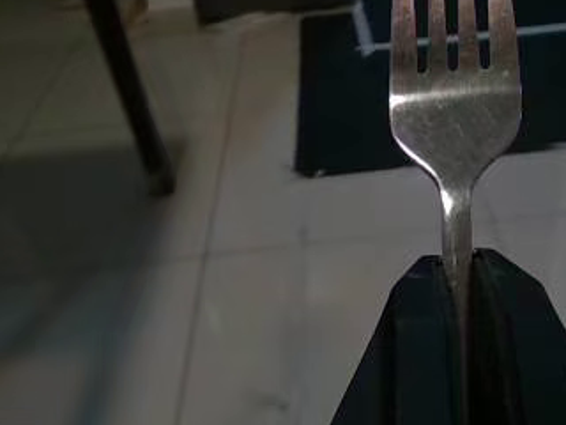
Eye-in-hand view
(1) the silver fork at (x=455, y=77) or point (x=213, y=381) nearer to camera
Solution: That would be the silver fork at (x=455, y=77).
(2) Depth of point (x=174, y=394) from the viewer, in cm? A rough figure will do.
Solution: Estimated at 109 cm.
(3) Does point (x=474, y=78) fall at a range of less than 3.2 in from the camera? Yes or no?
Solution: No
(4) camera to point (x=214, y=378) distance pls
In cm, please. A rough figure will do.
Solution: It's about 110 cm away.
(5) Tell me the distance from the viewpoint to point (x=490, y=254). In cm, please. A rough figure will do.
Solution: 10 cm from the camera.
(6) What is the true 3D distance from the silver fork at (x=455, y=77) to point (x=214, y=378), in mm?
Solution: The distance is about 1023 mm.
